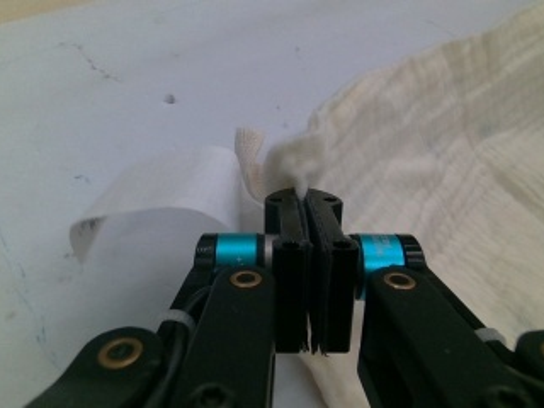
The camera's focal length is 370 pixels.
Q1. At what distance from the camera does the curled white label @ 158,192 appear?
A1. around 5.8 inches

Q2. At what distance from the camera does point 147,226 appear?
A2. around 5.8 inches

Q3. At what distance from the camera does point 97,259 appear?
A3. around 5.4 inches

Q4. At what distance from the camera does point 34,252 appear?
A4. around 5.3 inches

